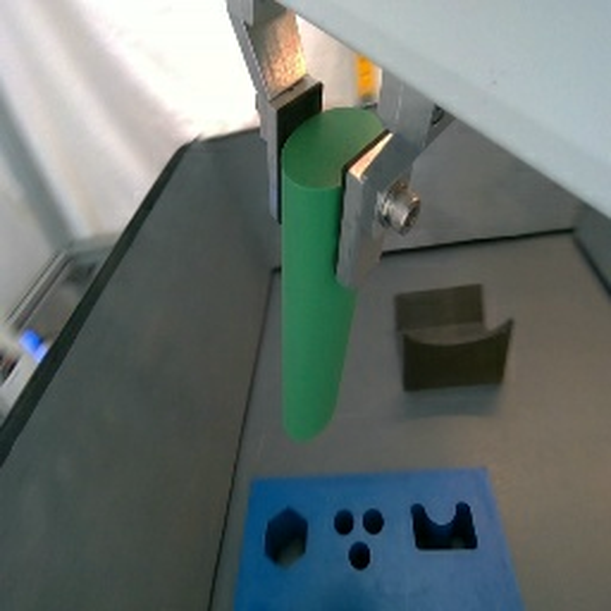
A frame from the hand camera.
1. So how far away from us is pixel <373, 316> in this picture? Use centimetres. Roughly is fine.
Around 57 centimetres.
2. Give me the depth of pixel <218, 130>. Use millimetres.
Around 797 millimetres.
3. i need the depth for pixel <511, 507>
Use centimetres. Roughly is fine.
Around 37 centimetres.
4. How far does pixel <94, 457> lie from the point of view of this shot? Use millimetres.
Around 352 millimetres.
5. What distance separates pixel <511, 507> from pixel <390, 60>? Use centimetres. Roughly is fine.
Around 40 centimetres.
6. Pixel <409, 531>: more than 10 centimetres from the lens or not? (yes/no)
Yes.
